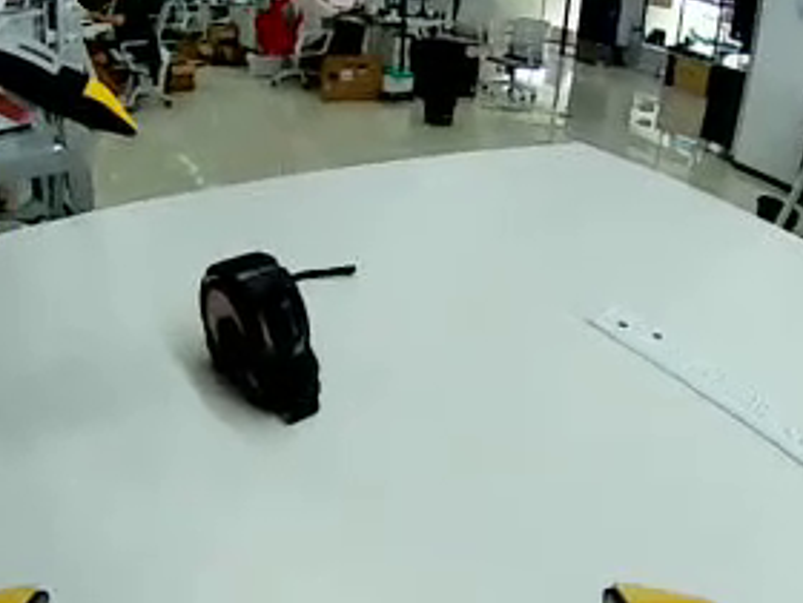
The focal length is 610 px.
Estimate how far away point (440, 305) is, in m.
0.510
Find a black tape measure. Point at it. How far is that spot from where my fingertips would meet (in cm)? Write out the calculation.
Where the fingertips would meet: pixel (351, 586), depth ≈ 12.5 cm
Black tape measure: pixel (253, 317), depth ≈ 35.7 cm
Forward = object depth − fingertip depth = 35.7 − 12.5 = 23.2 cm
Right of the fingertips ≈ -5.1 cm
Down from the fingertips ≈ -5.7 cm
Straight-line distance = √(forward² + right² + down²) = √(23.2² + (-5.1)² + (-5.7)²) = 24.4 cm
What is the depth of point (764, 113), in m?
4.066
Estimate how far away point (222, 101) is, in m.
4.560
